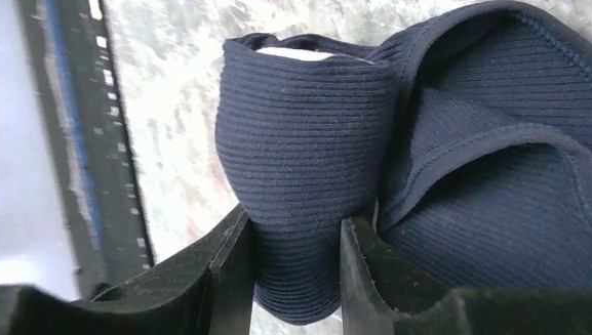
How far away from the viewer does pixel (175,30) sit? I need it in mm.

217 mm

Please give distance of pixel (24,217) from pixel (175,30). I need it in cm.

32.4 cm

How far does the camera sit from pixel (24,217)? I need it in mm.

441 mm

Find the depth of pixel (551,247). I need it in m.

0.098 m

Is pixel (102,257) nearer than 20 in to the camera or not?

yes

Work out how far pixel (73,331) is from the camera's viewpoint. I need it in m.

0.039 m

